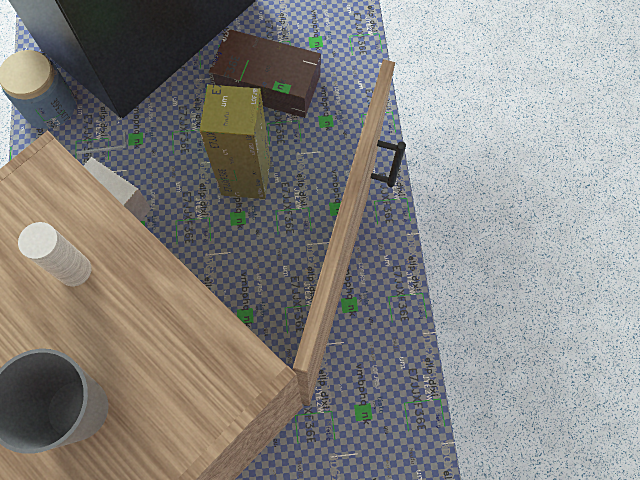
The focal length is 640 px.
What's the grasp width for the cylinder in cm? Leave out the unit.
3.0

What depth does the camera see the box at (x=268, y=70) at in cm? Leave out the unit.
103.8

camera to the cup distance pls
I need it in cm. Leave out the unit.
56.4

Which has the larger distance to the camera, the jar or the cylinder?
jar

